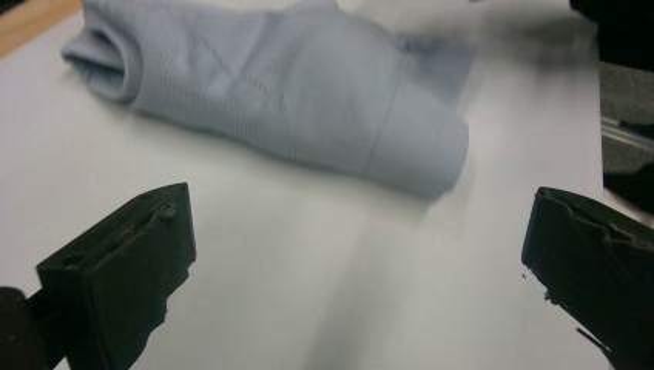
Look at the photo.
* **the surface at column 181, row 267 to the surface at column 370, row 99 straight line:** 16.7 cm
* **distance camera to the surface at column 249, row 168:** 24.5 cm
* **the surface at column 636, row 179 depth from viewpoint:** 33.8 cm
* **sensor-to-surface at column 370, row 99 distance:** 21.5 cm
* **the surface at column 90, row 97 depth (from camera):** 27.6 cm
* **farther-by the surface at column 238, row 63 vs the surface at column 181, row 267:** 15.0 cm
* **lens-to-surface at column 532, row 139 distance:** 27.4 cm
